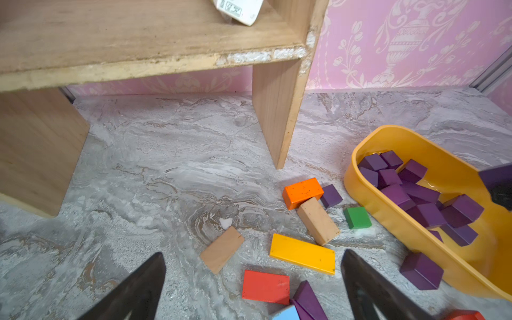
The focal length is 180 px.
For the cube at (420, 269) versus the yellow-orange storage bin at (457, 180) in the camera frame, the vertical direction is down.
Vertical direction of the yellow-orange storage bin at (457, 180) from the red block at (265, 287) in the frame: up
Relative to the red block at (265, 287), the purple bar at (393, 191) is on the right in the image.
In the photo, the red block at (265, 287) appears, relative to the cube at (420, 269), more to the left.
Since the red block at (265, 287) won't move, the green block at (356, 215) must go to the left in the image to meet it.
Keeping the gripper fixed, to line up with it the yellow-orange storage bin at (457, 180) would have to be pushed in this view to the left.
